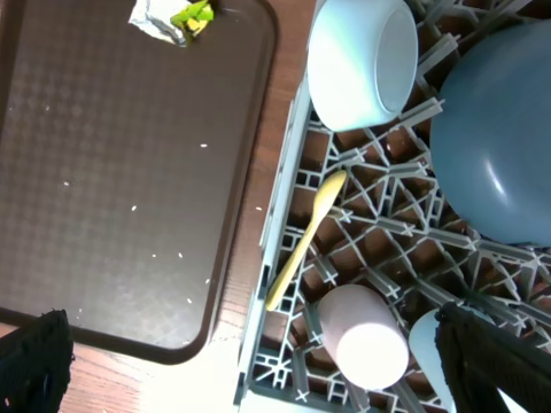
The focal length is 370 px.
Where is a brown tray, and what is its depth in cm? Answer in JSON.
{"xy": [126, 110], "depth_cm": 41.2}
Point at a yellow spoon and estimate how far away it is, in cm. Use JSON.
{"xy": [331, 188], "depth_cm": 36.3}
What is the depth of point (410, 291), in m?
0.386
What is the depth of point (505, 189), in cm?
29.4
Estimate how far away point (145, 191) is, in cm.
41.4
